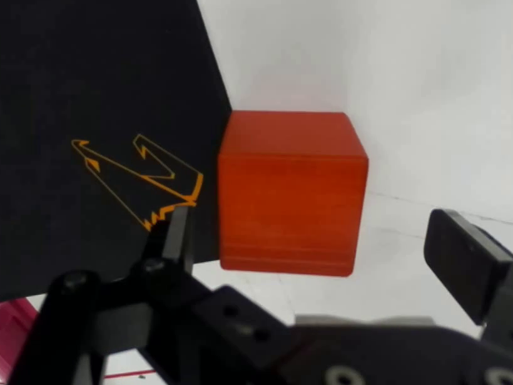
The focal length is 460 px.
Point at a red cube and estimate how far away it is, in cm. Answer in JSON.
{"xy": [292, 213], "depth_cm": 16.3}
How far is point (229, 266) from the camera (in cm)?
17.7
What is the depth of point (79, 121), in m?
0.22
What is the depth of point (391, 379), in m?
0.07
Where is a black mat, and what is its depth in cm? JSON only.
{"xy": [18, 101], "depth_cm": 21.9}
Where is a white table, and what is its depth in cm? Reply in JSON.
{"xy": [487, 70], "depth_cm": 18.7}
